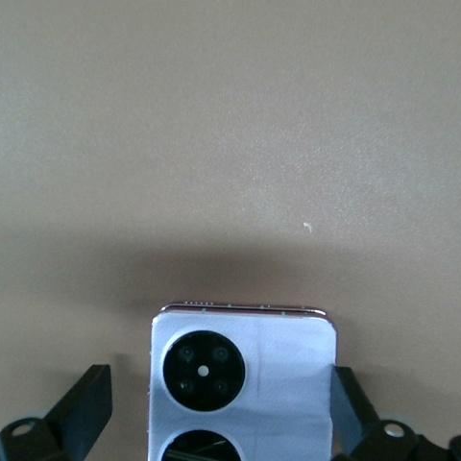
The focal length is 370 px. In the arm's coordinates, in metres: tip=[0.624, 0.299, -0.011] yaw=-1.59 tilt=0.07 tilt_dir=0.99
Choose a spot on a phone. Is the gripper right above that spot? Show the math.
Phone: at (240, 374)
Going straight down, the gripper lands at: (221, 375)
Offset right in the picture ≈ 0.010 m
Offset up in the picture ≈ 0.009 m
Picture right, in the arm's axes = (cos(yaw), sin(yaw)) = (cos(-1.59), sin(-1.59)) = (-0.019, -1.000)
Picture up, in the arm's axes = (-sin(yaw), cos(yaw)) = (1.000, -0.019)
Move = offset right × picture right + offset up × picture up = 0.010 × (-0.019, -1.000) + 0.009 × (1.000, -0.019) = (0.009, -0.010) m
Goal = tip + move = (0.624, 0.299) + (0.009, -0.010) = (0.633, 0.289) m
Length of the move = √(0.009² + (-0.010)²) = 0.013 m
Lined up (within 0.02 m)? 0.013 < 0.02, so yes
